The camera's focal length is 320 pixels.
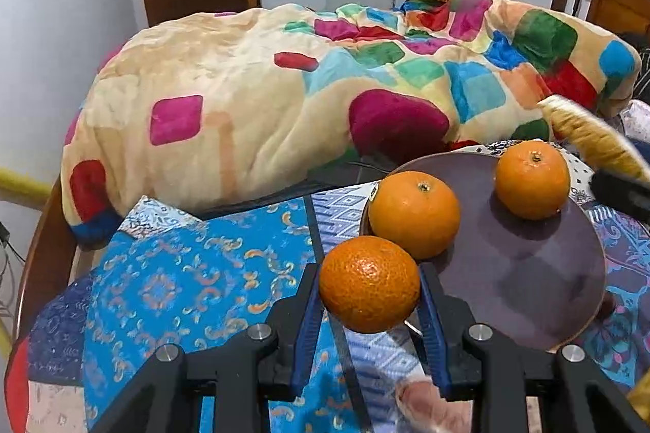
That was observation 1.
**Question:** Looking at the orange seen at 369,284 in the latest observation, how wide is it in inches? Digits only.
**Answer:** 1.4

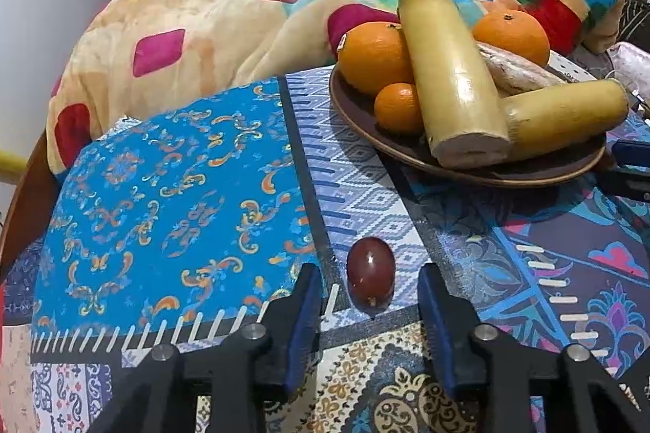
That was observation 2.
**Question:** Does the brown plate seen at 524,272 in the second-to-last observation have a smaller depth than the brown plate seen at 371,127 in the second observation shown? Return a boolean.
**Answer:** False

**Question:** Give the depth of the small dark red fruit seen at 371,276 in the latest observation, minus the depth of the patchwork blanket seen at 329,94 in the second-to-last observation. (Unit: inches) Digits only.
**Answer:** -11.5

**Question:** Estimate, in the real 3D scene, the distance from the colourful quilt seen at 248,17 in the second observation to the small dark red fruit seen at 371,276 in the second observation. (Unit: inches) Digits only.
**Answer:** 17.7

